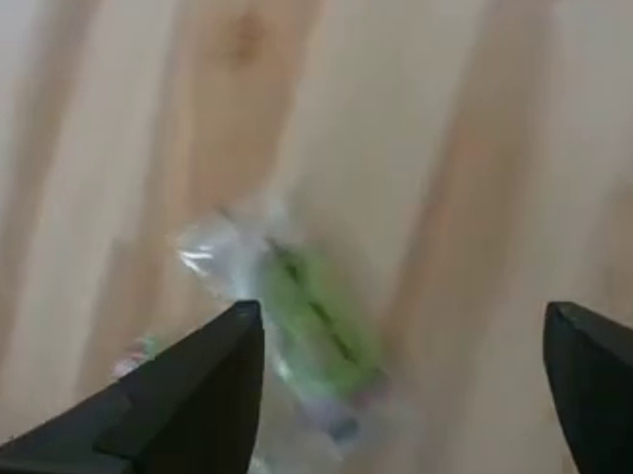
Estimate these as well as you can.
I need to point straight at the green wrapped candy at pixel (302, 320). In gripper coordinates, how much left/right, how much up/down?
24 mm to the left, then 39 mm down
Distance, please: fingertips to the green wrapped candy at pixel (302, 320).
87 mm
